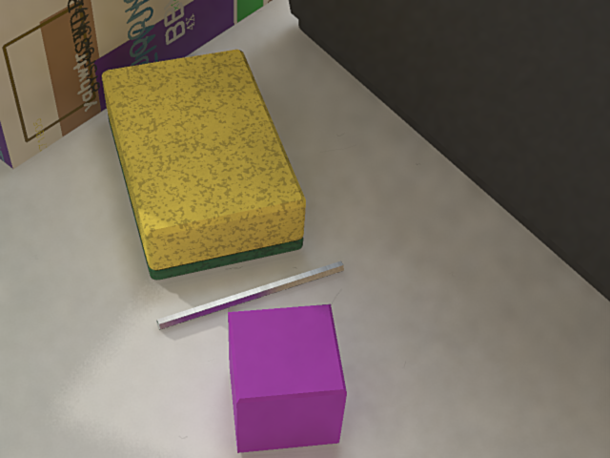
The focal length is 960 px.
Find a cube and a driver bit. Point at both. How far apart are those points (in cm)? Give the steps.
Cube: at (285, 378), depth ~ 32.4 cm
Driver bit: at (249, 295), depth ~ 38.7 cm
Difference across the image ~ 2.9 cm
Depth difference = 38.7 - 32.4 = 6.3 cm
Total distance = sqrt(difference across the image**2 + depth difference**2) = sqrt(2.9**2 + 6.3**2) = 6.9 cm
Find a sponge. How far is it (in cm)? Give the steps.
Location: (202, 164)
Edges: (125, 180), (279, 139)
Size in the image = sqrt((279 - 125)**2 + (180 - 139)**2) = 159 px
True size ~ 6.7 cm
Depth = focal length * true size / size in the image = 960 * 6.7 / 159 = 40.5 cm
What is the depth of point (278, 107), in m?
0.467
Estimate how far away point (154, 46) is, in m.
0.463
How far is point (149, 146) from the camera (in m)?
0.402
